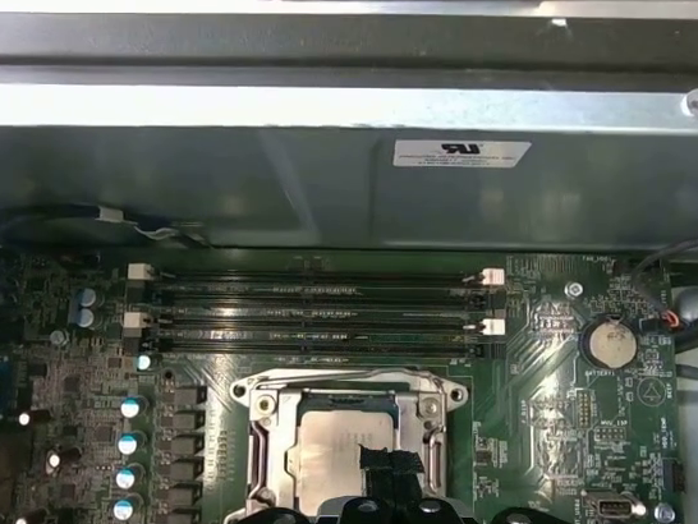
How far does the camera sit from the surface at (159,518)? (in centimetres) 21.4
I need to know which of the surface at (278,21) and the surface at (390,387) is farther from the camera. surface at (390,387)
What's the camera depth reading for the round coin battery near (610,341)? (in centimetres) 21.4
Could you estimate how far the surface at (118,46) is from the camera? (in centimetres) 8.2
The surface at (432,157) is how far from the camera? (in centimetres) 12.1
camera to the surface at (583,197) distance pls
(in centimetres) 14.9
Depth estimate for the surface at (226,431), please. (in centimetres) 21.9
